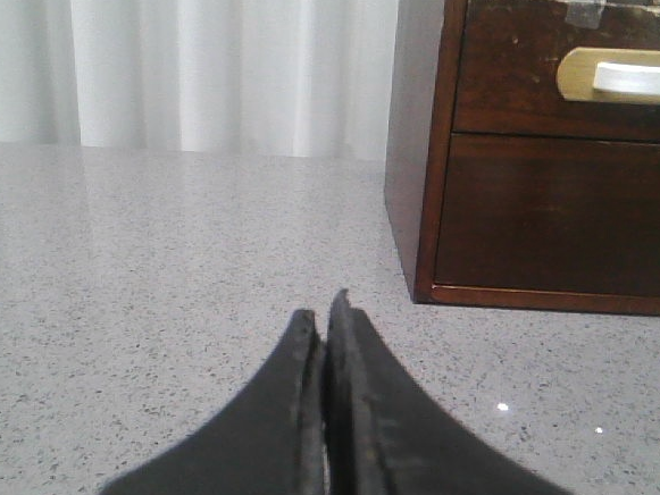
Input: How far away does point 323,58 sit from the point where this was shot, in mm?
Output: About 745 millimeters.
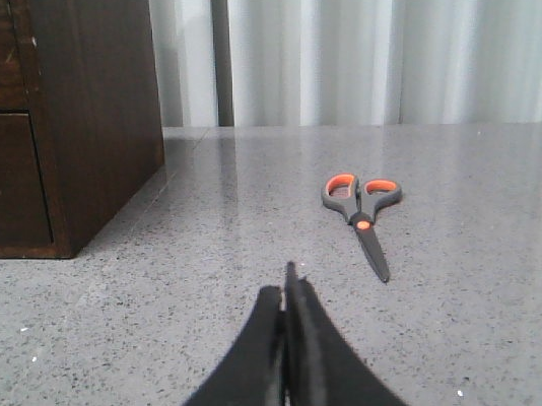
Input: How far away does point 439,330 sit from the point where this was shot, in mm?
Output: About 296 millimeters.
